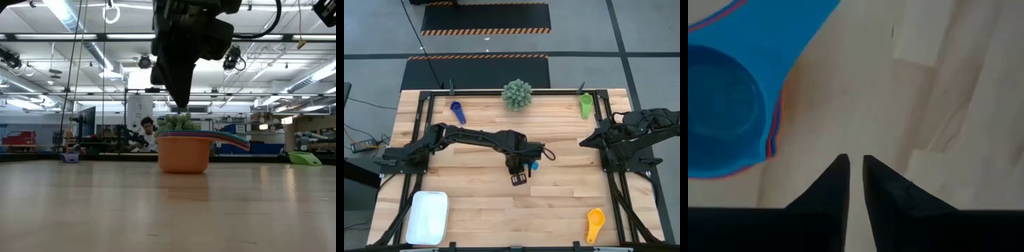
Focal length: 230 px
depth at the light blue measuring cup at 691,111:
14 cm
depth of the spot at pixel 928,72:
21 cm
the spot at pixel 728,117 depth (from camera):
14 cm
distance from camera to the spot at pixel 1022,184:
28 cm
